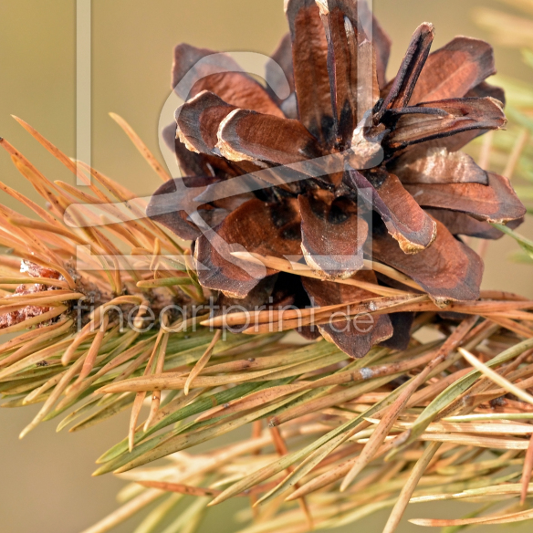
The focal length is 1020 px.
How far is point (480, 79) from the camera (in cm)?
12.9
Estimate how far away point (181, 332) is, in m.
0.129
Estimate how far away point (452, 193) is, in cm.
12.6
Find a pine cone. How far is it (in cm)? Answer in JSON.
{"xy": [335, 164], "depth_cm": 12.7}
